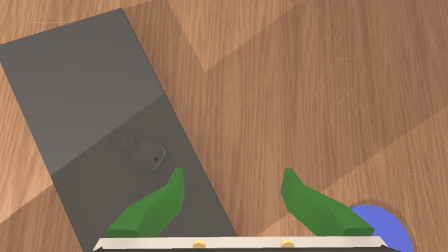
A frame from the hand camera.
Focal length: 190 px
the box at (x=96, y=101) forward distance from tips along the tool axis: 3.8 cm.
fingertip-to-spot at (x=198, y=35) displacement: 2.7 cm left; 8.5 cm up; 11.0 cm forward.
jaws-to-spot at (x=2, y=70) translation: 18.0 cm left; 5.9 cm up; 6.5 cm forward.
